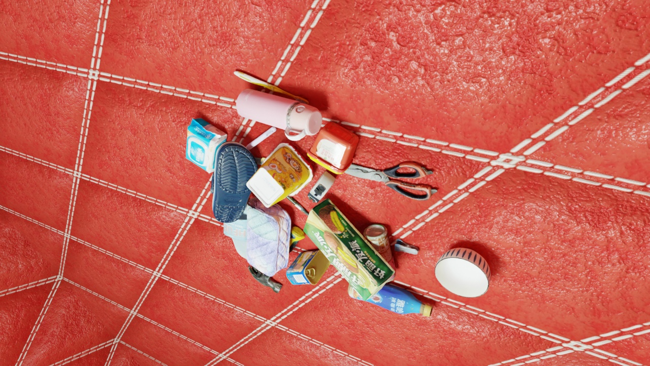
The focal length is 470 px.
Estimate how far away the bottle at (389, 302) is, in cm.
120.8
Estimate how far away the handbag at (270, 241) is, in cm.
126.8
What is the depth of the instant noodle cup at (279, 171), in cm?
107.7
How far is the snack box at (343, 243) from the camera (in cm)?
111.5
